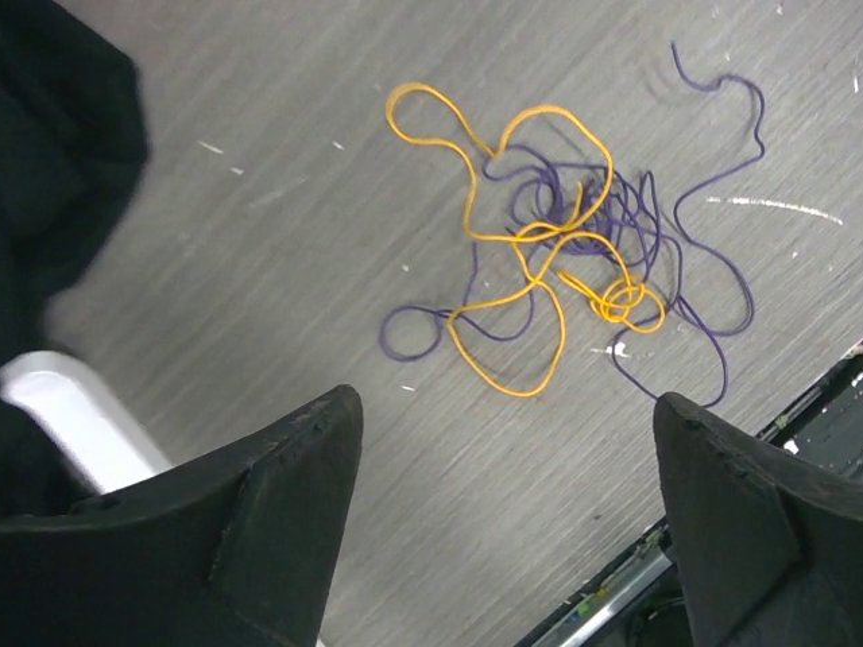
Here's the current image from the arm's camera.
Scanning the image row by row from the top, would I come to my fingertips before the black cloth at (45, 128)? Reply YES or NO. NO.
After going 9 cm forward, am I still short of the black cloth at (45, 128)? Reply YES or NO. YES.
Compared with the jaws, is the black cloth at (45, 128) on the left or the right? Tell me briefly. Relative to my fingers, the black cloth at (45, 128) is on my left.
